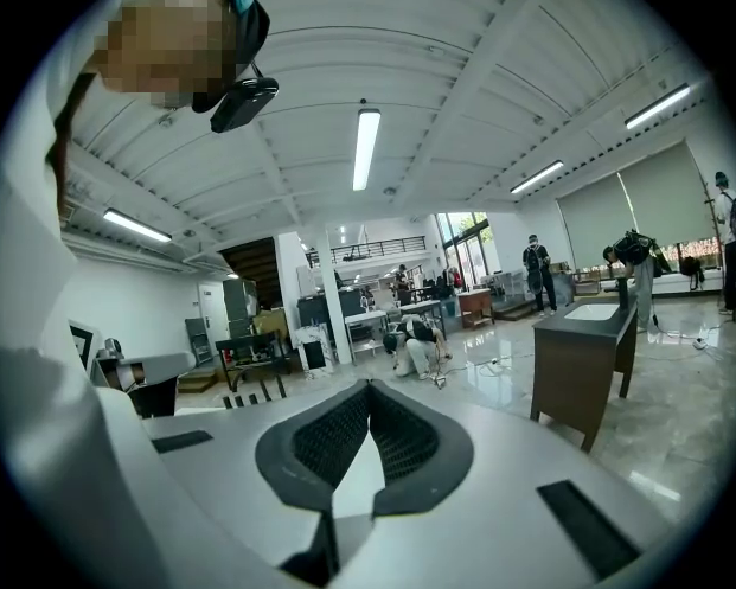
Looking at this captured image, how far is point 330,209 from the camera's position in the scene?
3.17m

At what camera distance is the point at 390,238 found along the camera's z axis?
519.1 cm

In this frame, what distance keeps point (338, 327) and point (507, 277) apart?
4.72m

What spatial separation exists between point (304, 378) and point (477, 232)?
569.7 centimetres

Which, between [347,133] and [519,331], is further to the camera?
[519,331]

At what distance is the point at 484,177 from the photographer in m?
2.68

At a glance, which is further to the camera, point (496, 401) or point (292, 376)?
point (292, 376)

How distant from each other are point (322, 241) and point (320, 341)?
70.50 inches

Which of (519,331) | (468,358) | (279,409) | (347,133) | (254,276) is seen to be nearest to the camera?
(279,409)

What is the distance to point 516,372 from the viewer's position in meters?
1.48

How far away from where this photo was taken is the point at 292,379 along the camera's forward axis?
2.67 meters

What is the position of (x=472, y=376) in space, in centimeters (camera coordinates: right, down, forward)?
(116.8, 92.2, 173.2)

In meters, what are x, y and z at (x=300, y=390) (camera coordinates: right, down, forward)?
(-0.949, 1.349, 2.246)

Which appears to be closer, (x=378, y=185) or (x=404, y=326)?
(x=404, y=326)

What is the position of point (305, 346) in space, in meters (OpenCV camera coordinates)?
(-0.971, 0.808, 2.618)

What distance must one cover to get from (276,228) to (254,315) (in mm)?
1827

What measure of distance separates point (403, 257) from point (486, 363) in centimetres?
383.0

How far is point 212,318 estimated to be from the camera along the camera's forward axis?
3.93 m

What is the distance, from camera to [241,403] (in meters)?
0.86

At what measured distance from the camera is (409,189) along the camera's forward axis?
2.63 m

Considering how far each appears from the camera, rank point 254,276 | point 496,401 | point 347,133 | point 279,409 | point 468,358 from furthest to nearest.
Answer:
point 254,276
point 468,358
point 347,133
point 496,401
point 279,409

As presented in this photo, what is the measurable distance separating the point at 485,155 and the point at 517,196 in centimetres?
240.1

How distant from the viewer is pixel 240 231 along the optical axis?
287.8 centimetres
